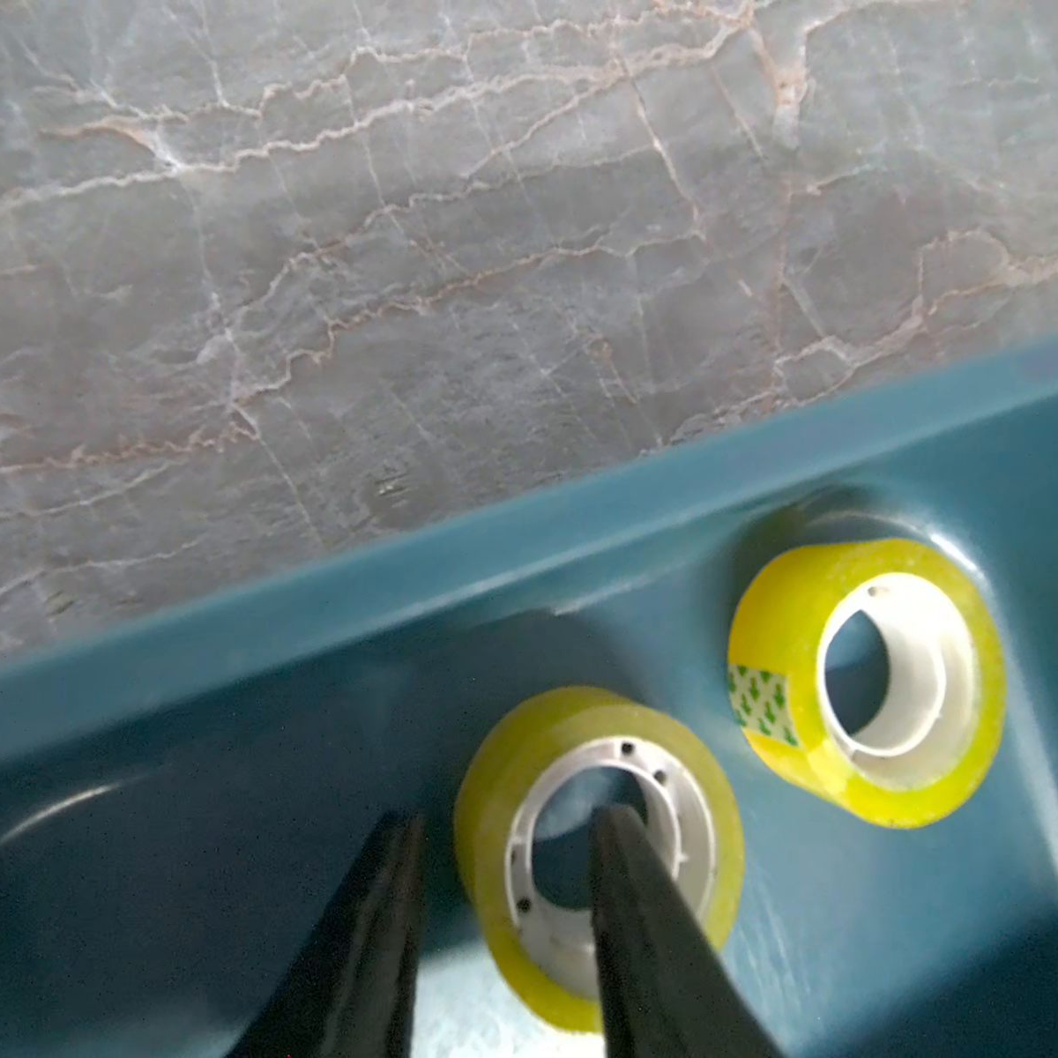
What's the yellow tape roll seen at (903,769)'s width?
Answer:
About 2.1 inches.
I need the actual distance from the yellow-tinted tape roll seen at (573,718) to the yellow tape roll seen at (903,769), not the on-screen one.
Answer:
About 2.7 inches.
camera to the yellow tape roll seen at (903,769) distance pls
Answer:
About 4.4 inches.
